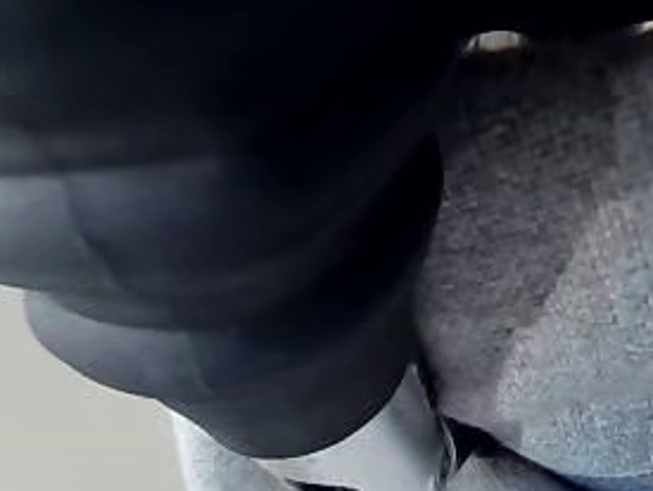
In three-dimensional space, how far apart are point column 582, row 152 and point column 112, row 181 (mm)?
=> Looks like 45 millimetres.
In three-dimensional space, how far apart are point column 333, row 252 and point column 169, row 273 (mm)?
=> Looks like 16 millimetres.
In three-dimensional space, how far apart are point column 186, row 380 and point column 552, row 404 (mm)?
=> Looks like 41 millimetres.
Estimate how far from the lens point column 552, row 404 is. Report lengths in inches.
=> That's 3.1 inches.
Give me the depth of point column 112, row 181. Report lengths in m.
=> Roughly 0.064 metres.
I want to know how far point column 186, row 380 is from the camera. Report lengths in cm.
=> I'd say 7.8 centimetres.
